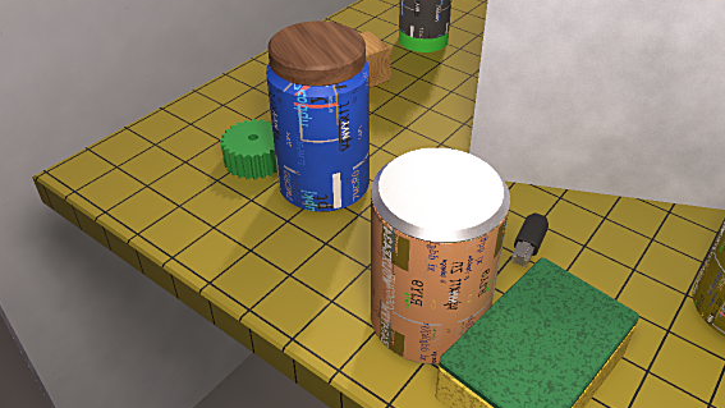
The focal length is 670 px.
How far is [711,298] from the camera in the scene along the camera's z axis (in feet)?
1.330

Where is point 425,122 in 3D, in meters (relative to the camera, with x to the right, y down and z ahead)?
(0.055, -0.072, 0.585)

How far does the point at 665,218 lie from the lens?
494 mm

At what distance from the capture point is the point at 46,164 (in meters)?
0.800

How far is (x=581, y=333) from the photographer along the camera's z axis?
1.221ft

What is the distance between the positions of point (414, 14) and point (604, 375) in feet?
1.314

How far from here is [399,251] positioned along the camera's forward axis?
0.346 m

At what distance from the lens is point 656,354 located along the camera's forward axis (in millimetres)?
405

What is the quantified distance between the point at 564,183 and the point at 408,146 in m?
0.131

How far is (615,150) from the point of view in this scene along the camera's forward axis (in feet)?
1.592

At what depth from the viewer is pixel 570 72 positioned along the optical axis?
45.1cm

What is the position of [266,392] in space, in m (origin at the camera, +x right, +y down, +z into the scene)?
(-0.176, 0.348, 1.289)

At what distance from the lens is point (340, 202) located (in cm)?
49.1

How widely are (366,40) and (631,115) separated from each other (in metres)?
0.258

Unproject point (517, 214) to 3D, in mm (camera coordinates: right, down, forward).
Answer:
(116, 8, 498)
